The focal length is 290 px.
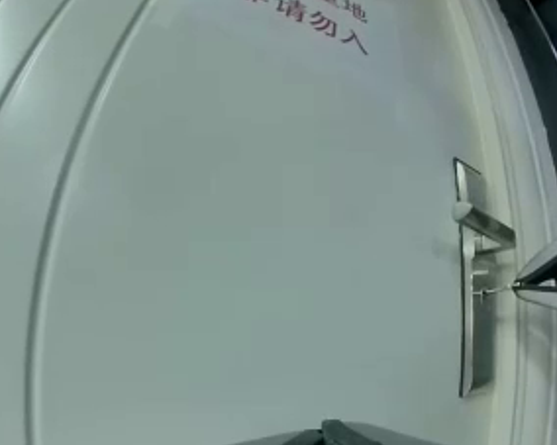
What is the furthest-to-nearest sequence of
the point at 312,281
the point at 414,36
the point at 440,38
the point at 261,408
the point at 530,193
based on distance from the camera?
the point at 440,38 > the point at 414,36 > the point at 530,193 > the point at 312,281 > the point at 261,408

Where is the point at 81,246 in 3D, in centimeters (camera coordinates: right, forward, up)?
(-14.2, 19.8, -1.2)

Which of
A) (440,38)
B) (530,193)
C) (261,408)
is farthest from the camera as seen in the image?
(440,38)

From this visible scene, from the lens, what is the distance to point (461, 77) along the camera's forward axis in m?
0.491

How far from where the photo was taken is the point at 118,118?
23.5 centimetres

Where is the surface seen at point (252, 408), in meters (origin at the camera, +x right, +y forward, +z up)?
(-0.024, 0.202, -0.144)

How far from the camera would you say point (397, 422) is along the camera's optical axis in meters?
0.240

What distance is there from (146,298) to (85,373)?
0.223ft

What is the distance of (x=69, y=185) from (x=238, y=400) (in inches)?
8.18

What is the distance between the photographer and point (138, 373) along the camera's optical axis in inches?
7.23

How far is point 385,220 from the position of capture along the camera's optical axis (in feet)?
1.013

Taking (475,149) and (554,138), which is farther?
(554,138)

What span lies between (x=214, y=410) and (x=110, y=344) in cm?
9.0

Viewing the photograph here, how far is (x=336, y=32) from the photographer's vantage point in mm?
373

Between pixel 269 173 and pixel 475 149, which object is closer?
pixel 269 173

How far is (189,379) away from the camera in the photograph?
0.194 meters

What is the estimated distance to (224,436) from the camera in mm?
187

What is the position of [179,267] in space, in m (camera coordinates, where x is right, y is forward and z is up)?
(-0.075, 0.218, -0.032)

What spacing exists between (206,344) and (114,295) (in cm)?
7.6

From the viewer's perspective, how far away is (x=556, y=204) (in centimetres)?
48.6

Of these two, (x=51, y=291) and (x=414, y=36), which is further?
(x=414, y=36)

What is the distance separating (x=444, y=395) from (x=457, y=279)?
149mm

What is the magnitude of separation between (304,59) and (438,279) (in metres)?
0.302
